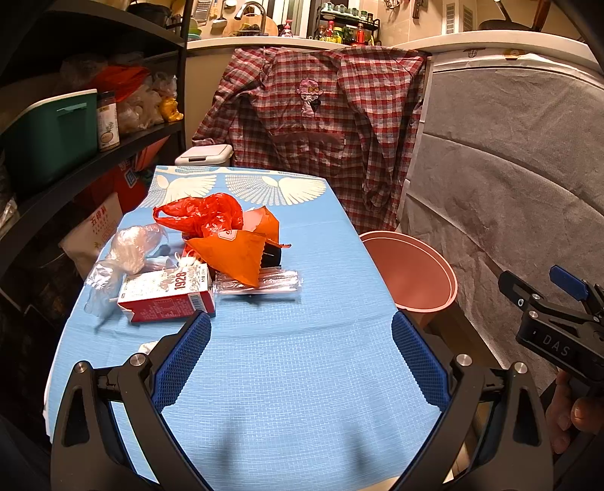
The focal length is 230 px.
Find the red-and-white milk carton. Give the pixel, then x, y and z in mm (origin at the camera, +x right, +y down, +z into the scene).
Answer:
[168,298], at (-146, 57, 219)

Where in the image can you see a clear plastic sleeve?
(261, 283)

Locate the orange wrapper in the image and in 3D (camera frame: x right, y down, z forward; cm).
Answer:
[238, 257], at (-7.2, 1.3, 25.6)

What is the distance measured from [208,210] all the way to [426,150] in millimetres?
564

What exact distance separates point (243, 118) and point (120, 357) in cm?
90.9

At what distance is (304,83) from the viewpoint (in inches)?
27.83

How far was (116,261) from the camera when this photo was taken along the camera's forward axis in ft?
0.693

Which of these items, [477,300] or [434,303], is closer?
[477,300]

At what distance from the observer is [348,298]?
287 millimetres

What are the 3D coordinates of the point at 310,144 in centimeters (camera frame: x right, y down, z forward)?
(3.2, -38.2, 81.9)

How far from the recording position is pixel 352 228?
1.412 ft

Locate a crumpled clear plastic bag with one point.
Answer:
(124, 252)

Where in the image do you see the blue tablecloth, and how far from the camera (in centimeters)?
[302,377], 20.1 centimeters

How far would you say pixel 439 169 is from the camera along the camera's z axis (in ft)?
1.615

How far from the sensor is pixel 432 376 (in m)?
0.065

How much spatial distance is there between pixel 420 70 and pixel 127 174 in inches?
37.14

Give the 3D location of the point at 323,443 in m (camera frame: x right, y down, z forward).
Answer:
(0.018, 0.169, 0.145)

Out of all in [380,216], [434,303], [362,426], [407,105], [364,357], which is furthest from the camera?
[380,216]

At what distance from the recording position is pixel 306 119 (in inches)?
30.52

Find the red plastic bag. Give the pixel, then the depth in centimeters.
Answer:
[204, 214], 29.9 centimeters

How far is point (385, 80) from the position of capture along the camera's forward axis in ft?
1.789

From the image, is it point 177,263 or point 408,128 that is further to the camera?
point 408,128

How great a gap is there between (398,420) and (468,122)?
56.2 centimetres
